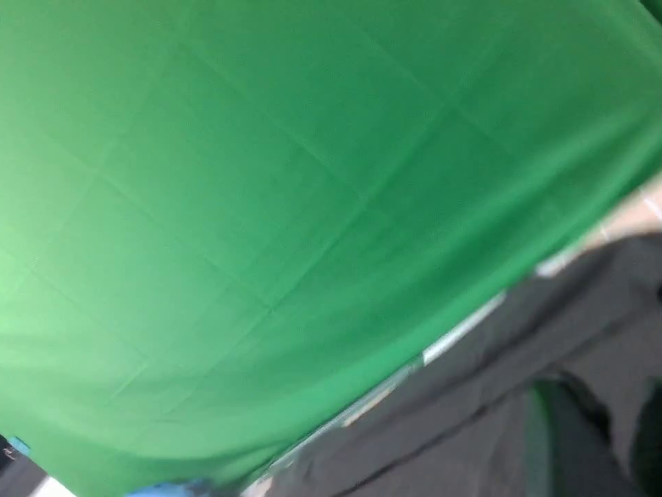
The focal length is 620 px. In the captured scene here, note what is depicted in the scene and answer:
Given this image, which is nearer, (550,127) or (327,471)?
(550,127)

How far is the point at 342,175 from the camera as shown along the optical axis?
0.57 metres

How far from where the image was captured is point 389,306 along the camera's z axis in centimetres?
64.7

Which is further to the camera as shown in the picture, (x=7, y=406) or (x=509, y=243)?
(x=7, y=406)

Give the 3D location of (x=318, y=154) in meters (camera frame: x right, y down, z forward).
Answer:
(-0.011, -0.084, 0.567)

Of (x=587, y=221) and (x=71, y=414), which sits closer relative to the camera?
(x=587, y=221)

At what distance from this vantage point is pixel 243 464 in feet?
2.61

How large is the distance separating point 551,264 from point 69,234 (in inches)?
18.21

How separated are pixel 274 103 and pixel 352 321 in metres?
0.24

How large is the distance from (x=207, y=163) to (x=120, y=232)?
0.12 m

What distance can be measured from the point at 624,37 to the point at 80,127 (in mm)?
469

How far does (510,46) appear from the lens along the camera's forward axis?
1.683 feet

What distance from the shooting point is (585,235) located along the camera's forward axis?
571mm

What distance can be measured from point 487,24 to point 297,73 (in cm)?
16.1

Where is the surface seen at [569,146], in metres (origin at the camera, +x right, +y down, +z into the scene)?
(0.213, -0.091, 0.549)

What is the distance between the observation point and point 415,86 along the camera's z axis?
533mm

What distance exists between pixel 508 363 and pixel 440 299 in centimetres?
11.3

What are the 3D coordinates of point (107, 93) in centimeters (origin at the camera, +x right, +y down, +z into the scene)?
(-19.0, -13.2, 55.1)

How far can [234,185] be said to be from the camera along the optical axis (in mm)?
585

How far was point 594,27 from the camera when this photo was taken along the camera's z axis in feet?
1.66

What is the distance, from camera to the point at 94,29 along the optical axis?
527 millimetres
